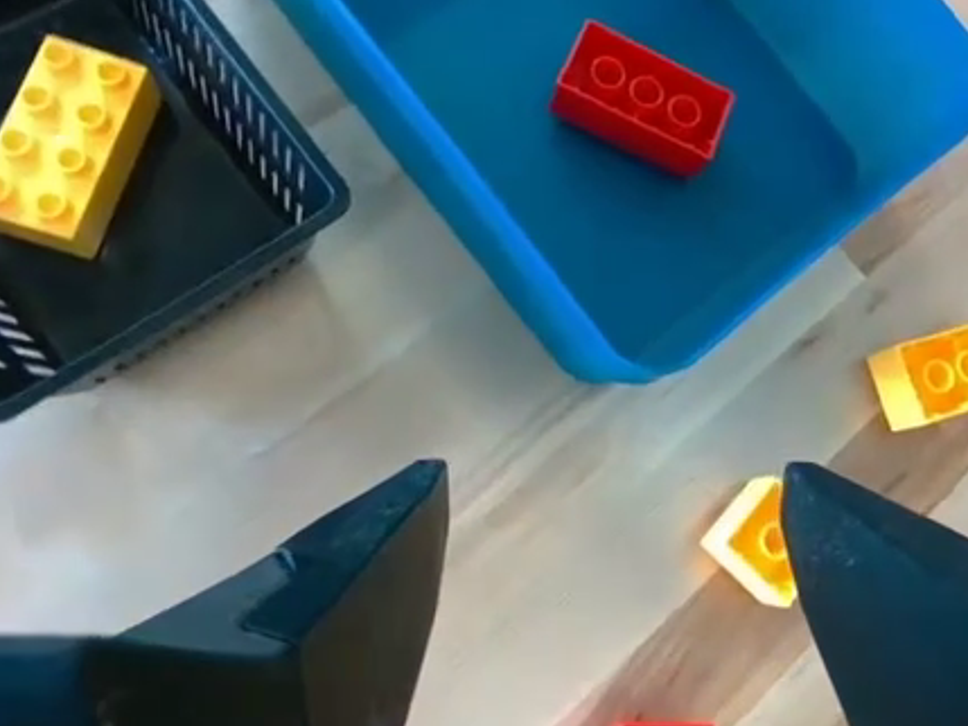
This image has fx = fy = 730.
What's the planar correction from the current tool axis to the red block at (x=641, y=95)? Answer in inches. right 0.8 inches; up 2.4 inches
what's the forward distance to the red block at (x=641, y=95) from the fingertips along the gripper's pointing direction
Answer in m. 0.209 meters
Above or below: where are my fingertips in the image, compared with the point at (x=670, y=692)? above
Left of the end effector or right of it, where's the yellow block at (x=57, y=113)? left
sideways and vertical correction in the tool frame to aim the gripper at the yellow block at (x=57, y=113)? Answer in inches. left 6.8 inches; up 2.1 inches
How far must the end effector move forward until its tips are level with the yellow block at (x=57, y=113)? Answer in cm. 14.9 centimeters
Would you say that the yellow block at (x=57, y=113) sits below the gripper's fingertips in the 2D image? no
